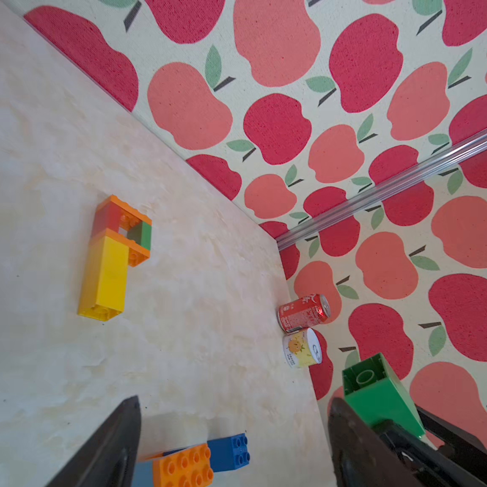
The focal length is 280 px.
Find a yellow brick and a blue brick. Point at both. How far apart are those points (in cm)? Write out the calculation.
Yellow brick: pixel (103, 276), depth ≈ 29.3 cm
Blue brick: pixel (229, 452), depth ≈ 34.0 cm
Offset in the image plane ≈ 24.0 cm
Depth offset = 34.0 - 29.3 = 4.7 cm
Straight-line distance = √(offset in the image plane² + depth offset²) = √(24.0² + 4.7²) = 24.5 cm
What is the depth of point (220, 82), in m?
0.532
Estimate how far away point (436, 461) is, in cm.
15.5
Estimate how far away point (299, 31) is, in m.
0.490
